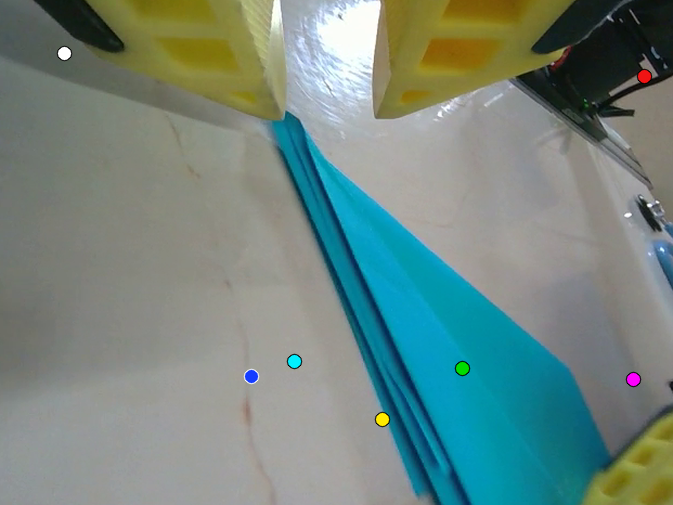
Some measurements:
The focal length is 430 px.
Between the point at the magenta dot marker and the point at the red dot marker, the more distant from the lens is the point at the red dot marker.
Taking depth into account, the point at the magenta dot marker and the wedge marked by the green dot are 15 cm apart.
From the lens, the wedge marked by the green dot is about 12 cm away.
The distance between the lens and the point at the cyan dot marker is 8 cm.
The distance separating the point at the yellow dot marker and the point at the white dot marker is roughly 10 cm.
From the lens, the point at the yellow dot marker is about 9 cm away.
